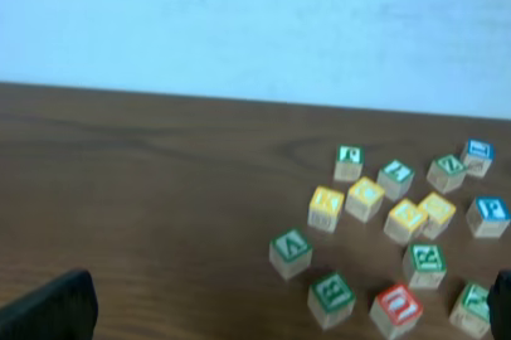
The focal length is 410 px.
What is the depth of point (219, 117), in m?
0.56
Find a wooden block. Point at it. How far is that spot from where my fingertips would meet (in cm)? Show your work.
Where the fingertips would meet: at (286, 293), depth ≈ 9.5 cm
Wooden block: at (470, 317), depth ≈ 34.9 cm
Forward = object depth − fingertip depth = 34.9 − 9.5 = 25.4 cm
Right of the fingertips ≈ 15.5 cm
Down from the fingertips ≈ 11.1 cm
Distance = √(forward² + right² + down²) = √(25.4² + 15.5² + 11.1²) = 31.8 cm
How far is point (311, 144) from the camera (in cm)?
53.3
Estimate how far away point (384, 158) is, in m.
0.52
